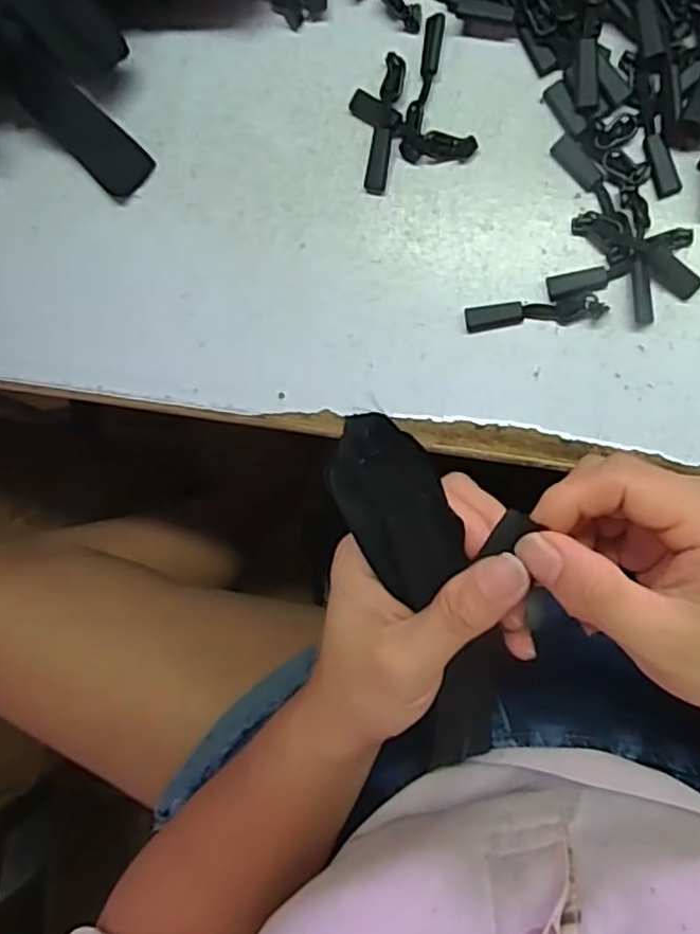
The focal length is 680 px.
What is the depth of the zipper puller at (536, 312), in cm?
27.8
